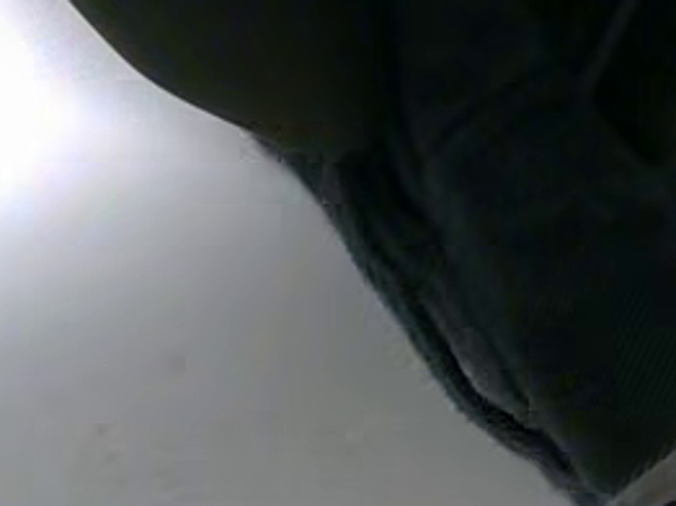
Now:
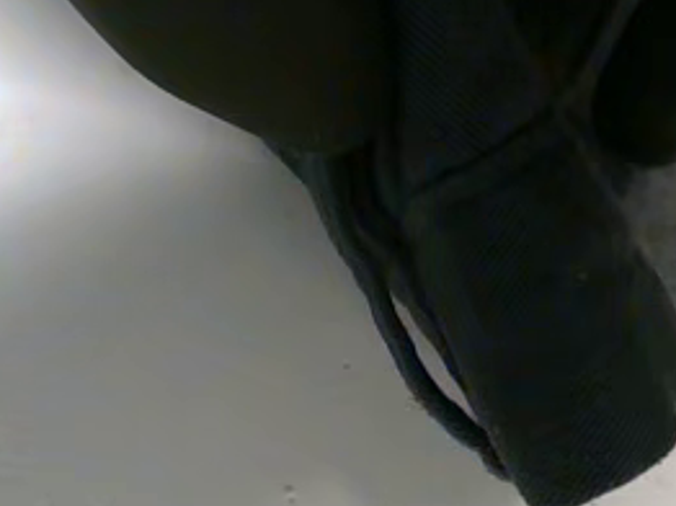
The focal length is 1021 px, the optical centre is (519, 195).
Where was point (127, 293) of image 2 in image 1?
[305, 215]
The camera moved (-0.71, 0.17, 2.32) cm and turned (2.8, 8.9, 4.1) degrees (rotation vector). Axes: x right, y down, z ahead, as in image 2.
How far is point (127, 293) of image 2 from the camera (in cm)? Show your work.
Same point in image 1: (305, 215)
Lens distortion: small
Without the rotation = (305, 215) rotated by (-2.8, -8.9, -4.1) degrees = (136, 289)
Parallax in x = 136 - 127 = 9 px, too small to triangulate
Estimated depth ≈ 15.1 cm
